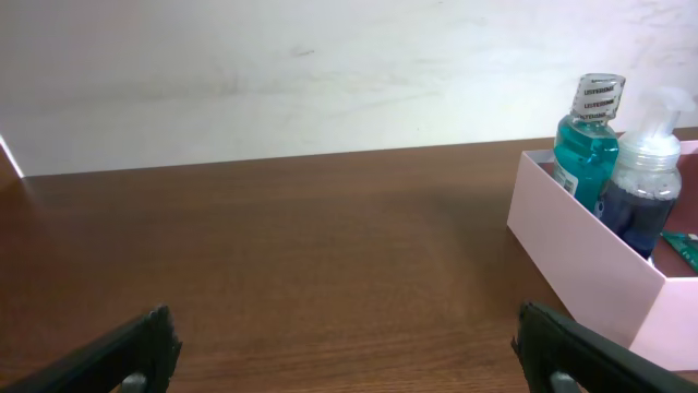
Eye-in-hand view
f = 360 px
Relative to the gripper, the bottle at (585, 149) is on the right.
